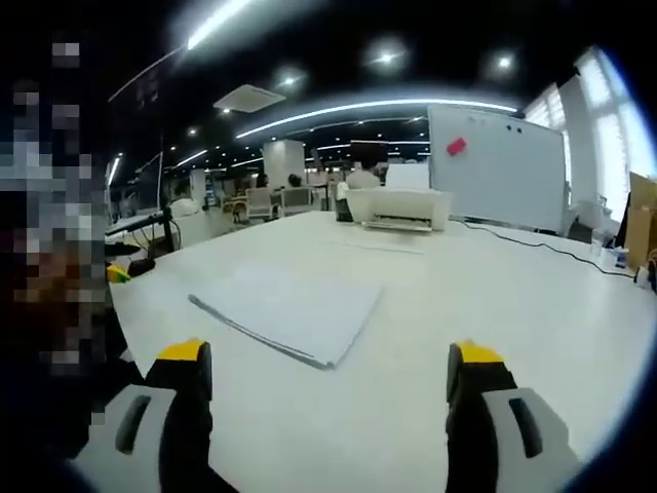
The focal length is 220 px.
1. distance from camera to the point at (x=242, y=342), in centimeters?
23.4 cm
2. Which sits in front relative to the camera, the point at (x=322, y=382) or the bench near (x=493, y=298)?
the point at (x=322, y=382)
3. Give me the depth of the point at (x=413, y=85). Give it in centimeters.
264.8 cm
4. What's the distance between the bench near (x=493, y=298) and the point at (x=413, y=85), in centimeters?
385.6 cm
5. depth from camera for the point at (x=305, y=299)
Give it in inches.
13.2 in
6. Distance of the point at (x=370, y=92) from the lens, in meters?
3.015 m
